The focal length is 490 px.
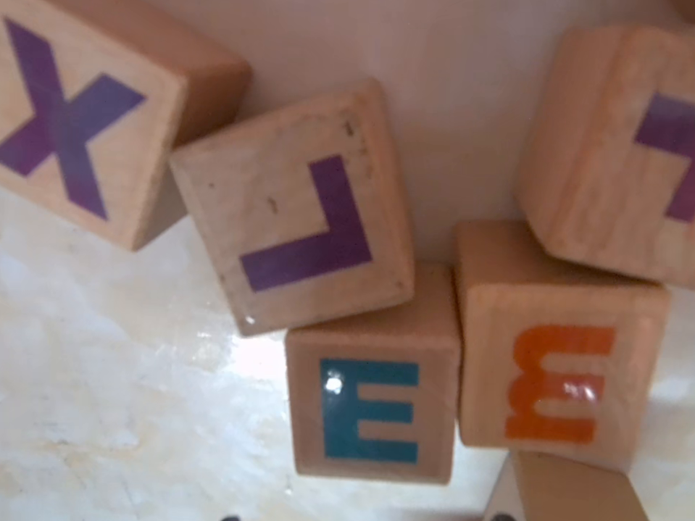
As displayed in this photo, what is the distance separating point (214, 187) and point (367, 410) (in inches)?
1.68

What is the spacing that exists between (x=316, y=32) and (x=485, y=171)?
0.130ft

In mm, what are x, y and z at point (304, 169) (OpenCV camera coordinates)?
(-6, -12, 70)

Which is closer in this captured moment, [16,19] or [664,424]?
[16,19]

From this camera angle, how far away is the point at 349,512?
0.13 metres

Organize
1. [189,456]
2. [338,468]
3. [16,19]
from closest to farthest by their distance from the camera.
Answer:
[16,19] → [338,468] → [189,456]

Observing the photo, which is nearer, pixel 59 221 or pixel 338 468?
pixel 338 468

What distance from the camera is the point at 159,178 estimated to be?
0.245 ft

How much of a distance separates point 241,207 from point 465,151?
0.04 m

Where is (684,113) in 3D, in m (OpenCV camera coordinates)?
(0.044, -0.018, 0.063)

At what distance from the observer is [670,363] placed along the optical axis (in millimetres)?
106

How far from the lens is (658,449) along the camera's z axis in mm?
114

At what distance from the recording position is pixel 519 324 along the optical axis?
0.07 metres

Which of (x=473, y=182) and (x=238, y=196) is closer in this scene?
(x=238, y=196)

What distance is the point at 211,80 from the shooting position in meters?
0.08

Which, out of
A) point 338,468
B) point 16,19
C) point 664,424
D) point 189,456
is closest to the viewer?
point 16,19

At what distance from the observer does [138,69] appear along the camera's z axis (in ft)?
0.22

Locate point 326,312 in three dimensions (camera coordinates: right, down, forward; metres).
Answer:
(-0.003, 0.008, 0.077)

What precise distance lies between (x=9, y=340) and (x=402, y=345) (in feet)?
0.36

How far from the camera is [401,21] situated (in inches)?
3.44

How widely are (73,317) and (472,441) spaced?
0.325ft

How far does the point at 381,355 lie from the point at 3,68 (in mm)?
68

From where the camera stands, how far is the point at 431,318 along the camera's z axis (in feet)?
0.27
